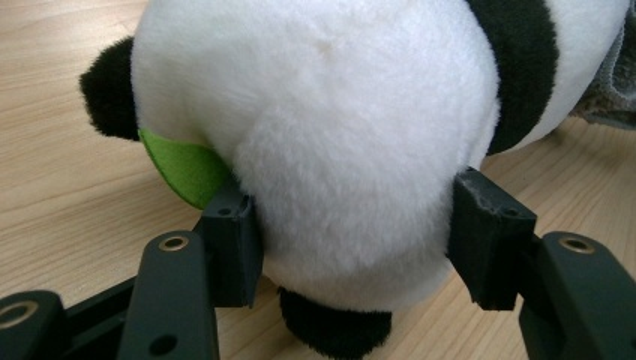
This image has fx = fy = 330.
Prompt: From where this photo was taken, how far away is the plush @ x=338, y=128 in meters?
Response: About 0.075 m.

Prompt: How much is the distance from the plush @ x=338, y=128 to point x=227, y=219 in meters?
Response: About 0.032 m.

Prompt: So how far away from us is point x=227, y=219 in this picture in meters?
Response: About 0.072 m.

